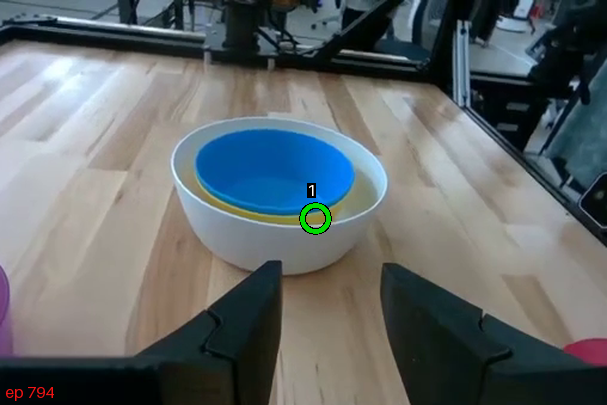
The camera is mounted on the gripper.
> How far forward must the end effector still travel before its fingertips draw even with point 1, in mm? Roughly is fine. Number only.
148
